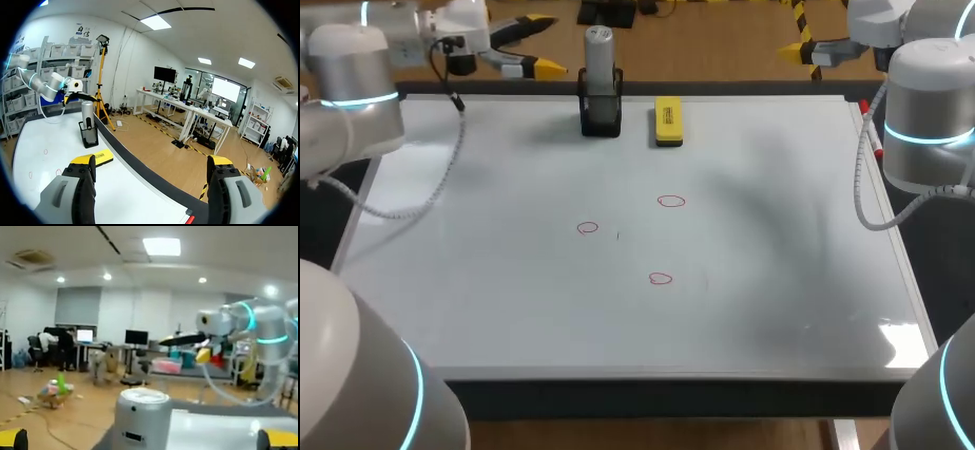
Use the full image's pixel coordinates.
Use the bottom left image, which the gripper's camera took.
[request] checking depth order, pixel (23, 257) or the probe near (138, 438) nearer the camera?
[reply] probe near (138, 438)
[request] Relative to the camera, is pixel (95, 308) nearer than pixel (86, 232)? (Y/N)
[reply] N
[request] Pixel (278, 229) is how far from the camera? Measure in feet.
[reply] 6.5
